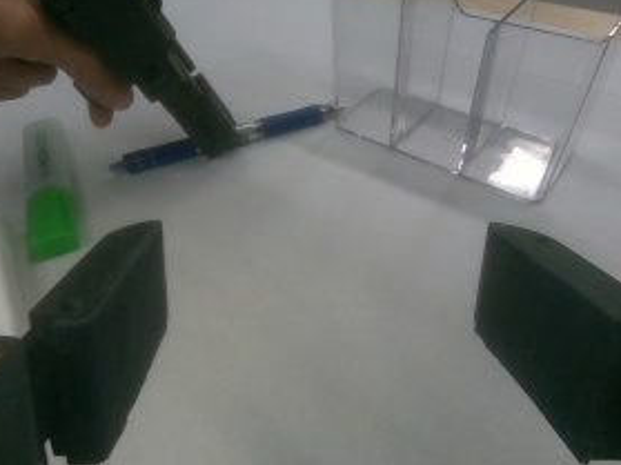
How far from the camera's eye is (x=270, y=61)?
0.369 meters

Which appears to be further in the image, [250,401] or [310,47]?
[310,47]

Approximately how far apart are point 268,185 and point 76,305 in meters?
0.207

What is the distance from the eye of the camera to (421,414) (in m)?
0.181

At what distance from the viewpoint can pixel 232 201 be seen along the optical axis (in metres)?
0.262

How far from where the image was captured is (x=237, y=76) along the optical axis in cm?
35.5

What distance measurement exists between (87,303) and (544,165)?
221 mm

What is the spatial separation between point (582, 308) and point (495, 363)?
129 mm

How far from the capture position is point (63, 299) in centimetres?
6.7

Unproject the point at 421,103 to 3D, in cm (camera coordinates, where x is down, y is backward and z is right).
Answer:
(-6.7, -25.1, 5.7)

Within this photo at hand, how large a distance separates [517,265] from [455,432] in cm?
10.9

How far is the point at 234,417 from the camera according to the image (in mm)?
181

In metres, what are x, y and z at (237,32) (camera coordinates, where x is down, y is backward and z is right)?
(-0.172, -0.406, -0.063)

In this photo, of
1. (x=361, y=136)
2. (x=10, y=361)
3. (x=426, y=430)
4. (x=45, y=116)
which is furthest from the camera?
(x=45, y=116)

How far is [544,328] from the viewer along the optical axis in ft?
0.274

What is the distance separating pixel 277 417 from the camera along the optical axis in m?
0.181

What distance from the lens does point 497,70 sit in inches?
8.46

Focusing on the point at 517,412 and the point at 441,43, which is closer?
the point at 517,412

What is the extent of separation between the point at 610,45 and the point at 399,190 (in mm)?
111

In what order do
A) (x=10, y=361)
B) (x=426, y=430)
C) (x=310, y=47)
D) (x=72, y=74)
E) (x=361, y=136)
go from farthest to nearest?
(x=310, y=47)
(x=361, y=136)
(x=72, y=74)
(x=426, y=430)
(x=10, y=361)

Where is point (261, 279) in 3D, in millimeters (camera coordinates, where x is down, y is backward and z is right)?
(22, -225, -23)

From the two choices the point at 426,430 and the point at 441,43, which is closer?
the point at 426,430

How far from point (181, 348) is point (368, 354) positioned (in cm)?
7.7
